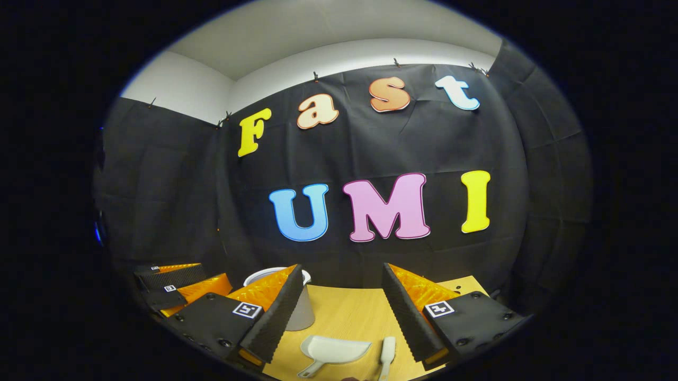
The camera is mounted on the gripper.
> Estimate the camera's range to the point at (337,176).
56.9 centimeters
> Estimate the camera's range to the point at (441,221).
49.6 centimeters
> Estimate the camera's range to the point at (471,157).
41.1 centimeters
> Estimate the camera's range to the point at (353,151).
52.2 centimeters
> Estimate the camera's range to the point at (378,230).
56.7 centimeters
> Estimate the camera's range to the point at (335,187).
58.2 centimeters
